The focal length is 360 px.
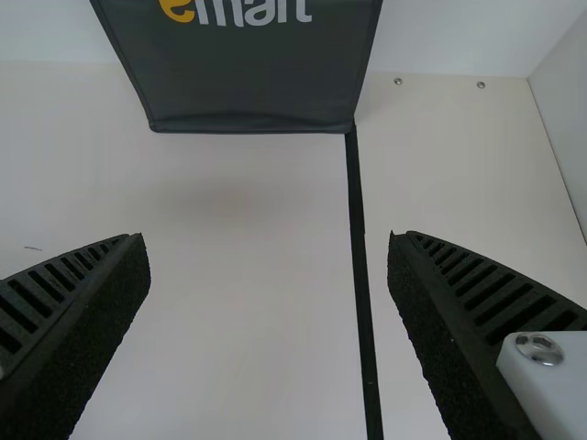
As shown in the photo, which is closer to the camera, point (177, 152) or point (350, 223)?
point (350, 223)

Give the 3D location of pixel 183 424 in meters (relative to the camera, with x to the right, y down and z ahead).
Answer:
(-0.115, 0.213, 0.370)

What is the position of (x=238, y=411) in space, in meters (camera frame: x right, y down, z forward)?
(-0.059, 0.203, 0.378)

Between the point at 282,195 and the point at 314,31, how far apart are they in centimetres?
20.4

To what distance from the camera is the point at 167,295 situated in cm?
42.7

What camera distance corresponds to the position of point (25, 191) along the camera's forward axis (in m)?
0.48

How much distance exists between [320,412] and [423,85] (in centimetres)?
50.9

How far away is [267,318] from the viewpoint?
0.42 m

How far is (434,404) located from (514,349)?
39.1 cm

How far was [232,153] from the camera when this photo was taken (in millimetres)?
516

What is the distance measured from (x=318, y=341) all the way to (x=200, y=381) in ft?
0.45

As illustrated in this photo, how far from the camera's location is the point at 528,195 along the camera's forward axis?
1.673 ft

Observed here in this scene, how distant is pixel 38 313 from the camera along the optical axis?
0.07 metres

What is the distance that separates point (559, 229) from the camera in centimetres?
49.0

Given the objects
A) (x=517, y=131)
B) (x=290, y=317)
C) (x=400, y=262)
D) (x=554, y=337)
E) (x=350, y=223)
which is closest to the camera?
(x=554, y=337)

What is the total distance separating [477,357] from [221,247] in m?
0.41

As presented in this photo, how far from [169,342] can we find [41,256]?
0.20 metres

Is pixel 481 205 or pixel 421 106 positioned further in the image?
pixel 421 106

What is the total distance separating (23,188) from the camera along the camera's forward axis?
47.9 centimetres

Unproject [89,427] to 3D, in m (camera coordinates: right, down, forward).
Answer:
(-0.210, 0.214, 0.366)

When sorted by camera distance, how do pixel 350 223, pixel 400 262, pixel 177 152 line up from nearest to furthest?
1. pixel 400 262
2. pixel 350 223
3. pixel 177 152

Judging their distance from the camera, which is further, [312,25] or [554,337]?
[312,25]

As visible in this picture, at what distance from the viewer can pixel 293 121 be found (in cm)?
51.4
